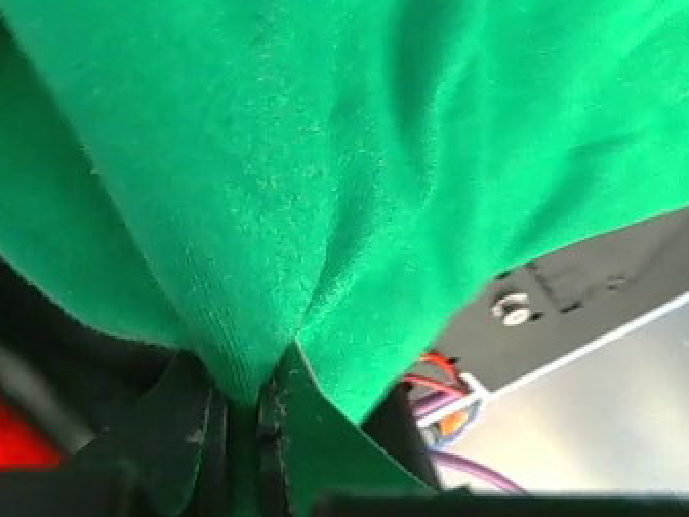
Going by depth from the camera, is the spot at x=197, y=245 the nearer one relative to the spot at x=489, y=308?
Yes.
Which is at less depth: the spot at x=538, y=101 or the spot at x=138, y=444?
The spot at x=138, y=444.
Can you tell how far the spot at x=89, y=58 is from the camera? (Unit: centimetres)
10.6 cm.
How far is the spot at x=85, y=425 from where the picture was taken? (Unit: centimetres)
23.5 cm.
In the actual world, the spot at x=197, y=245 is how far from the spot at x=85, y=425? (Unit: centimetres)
14.7 cm.
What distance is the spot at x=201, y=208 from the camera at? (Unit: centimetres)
11.3 cm.
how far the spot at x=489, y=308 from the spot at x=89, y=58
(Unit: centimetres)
24.9 cm.
